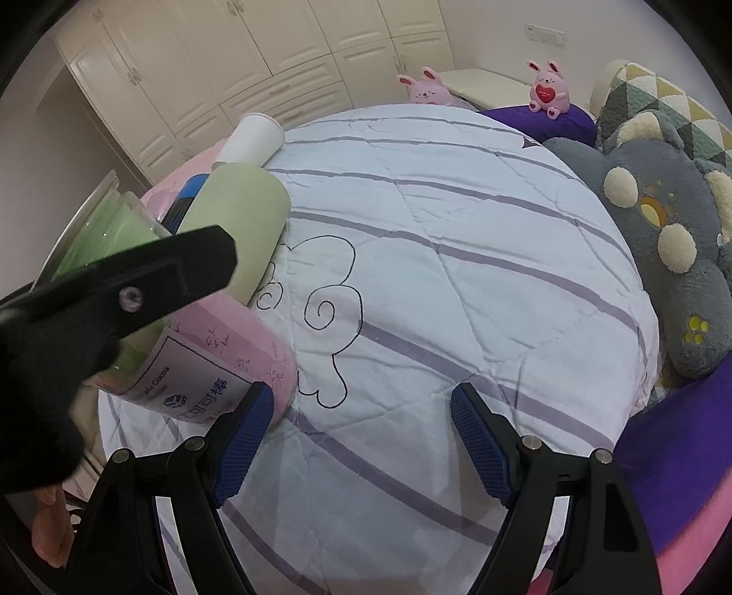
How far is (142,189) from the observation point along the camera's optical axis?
95.40 inches

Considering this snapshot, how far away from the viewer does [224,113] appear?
135.3 centimetres

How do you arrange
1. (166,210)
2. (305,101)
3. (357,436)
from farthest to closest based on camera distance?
(305,101), (166,210), (357,436)

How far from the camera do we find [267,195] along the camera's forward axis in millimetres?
177

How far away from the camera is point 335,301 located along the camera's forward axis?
0.545ft

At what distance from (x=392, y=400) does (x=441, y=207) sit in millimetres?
132

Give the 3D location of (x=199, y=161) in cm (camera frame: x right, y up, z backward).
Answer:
(-78.3, 74.3, -106.4)

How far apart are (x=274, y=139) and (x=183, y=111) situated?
1.815 meters

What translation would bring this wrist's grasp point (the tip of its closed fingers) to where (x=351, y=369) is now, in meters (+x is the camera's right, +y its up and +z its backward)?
(-0.006, 0.009, -0.011)

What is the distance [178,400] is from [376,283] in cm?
12.0

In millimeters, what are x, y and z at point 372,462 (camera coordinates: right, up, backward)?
(5, -65, -112)

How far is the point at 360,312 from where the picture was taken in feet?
0.511

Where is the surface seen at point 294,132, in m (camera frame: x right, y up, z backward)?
(-0.100, 0.276, -0.357)

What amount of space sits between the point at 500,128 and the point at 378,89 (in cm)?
178.8

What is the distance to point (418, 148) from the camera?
232 mm

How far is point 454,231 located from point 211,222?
153 millimetres

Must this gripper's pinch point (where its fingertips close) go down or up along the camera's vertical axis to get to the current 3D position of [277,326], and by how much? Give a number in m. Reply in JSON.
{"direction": "up", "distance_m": 0.029}

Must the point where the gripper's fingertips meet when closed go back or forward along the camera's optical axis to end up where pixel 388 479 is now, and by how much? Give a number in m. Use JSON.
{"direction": "back", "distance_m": 0.024}

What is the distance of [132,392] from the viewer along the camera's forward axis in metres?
0.071

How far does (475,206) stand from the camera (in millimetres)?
172

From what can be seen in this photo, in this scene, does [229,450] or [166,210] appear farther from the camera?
[166,210]

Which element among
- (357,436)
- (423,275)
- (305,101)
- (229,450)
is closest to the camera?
(229,450)

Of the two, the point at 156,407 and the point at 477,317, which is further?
the point at 477,317

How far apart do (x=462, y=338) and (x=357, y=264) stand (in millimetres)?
81

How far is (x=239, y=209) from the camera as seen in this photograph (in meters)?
0.162

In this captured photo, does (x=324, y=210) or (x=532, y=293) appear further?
(x=324, y=210)

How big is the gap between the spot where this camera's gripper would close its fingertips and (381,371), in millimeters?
13
